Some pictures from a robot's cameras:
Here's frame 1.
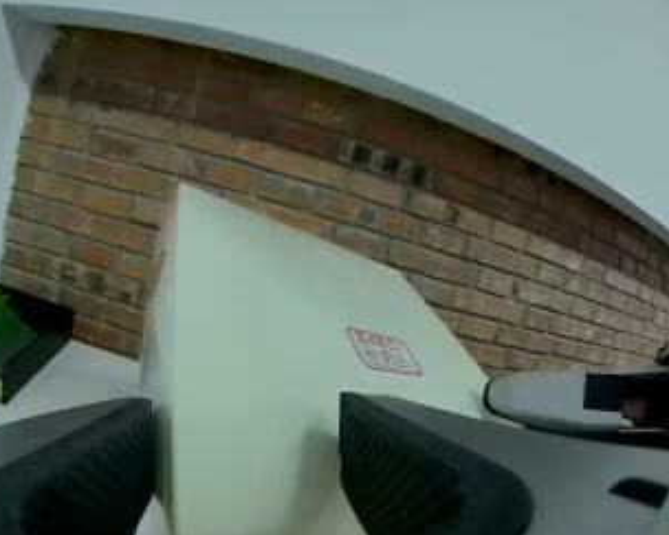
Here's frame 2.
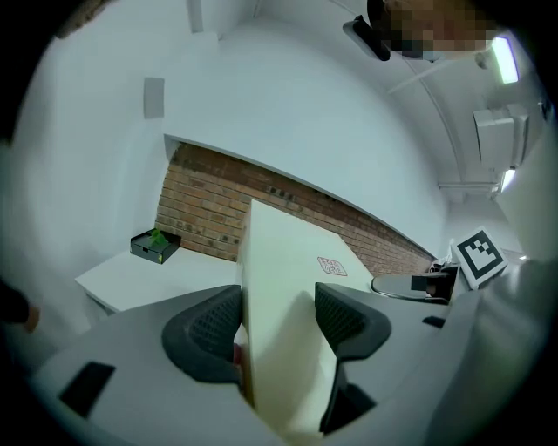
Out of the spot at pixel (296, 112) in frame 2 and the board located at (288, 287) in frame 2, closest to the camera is the board located at (288, 287) in frame 2.
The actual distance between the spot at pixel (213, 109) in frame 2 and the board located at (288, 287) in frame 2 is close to 97.3 cm.
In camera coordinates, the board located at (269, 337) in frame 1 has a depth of 12.3 cm.
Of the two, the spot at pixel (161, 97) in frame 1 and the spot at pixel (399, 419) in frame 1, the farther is the spot at pixel (161, 97) in frame 1.
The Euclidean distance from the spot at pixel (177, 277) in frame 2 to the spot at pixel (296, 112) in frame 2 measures 120.6 cm.
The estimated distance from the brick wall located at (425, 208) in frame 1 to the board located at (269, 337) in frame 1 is 70.4 cm.
